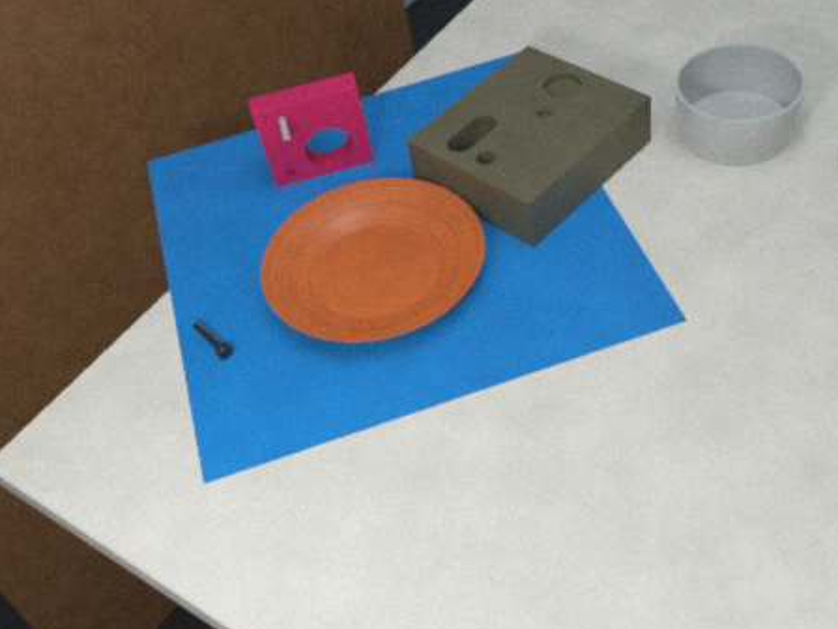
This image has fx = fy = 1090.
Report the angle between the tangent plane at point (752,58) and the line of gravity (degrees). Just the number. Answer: 4
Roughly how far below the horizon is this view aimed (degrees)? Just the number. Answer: 48
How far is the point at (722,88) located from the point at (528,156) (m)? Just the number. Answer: 0.25
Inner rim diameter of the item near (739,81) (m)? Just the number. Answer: 0.12
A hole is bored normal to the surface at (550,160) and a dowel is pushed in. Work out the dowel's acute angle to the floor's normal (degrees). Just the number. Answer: 0
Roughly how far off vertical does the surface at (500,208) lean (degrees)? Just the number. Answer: 0
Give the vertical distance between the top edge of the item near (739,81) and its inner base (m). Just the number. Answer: 0.05
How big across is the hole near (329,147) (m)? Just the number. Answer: 0.05
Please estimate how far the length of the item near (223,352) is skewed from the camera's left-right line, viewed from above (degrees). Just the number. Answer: 50
